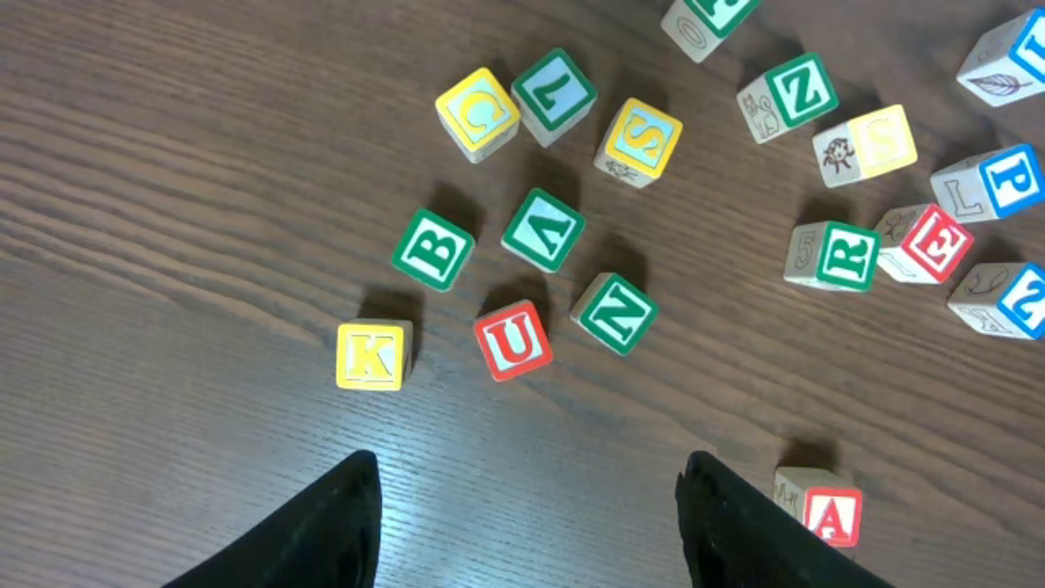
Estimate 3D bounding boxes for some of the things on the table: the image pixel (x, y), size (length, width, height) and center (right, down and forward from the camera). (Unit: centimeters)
- green letter block: [797, 92]; [3.6, 3.0, 3.0]; [13.2, -9.8, 26.8] cm
- yellow letter block: [879, 142]; [3.5, 3.0, 3.0]; [17.4, -7.4, 27.1] cm
- red letter block: [920, 244]; [3.6, 3.4, 3.0]; [20.2, -2.5, 27.5] cm

